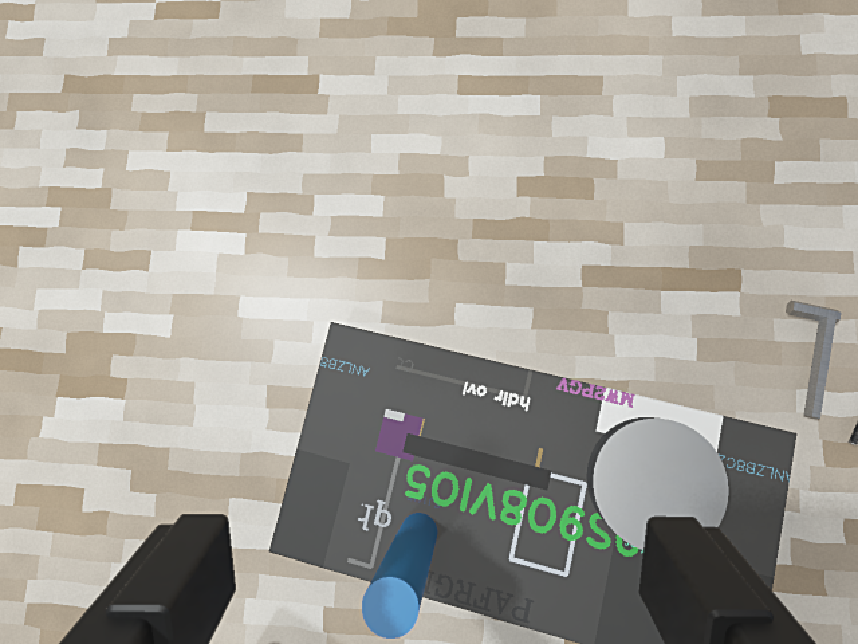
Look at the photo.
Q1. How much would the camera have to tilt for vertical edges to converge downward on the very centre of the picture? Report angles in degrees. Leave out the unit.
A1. 9

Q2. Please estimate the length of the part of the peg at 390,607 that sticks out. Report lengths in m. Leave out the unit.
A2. 0.06

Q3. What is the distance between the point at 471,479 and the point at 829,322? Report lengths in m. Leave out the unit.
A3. 0.14

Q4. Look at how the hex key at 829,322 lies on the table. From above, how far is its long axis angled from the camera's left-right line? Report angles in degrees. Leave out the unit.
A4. 76

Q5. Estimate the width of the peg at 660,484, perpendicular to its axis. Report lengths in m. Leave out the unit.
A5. 0.04

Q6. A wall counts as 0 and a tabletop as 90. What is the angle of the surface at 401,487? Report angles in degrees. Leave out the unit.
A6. 90

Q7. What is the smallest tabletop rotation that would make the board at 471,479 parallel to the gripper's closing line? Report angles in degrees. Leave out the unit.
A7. 14

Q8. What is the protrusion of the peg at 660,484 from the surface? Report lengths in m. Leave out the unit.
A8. 0.01

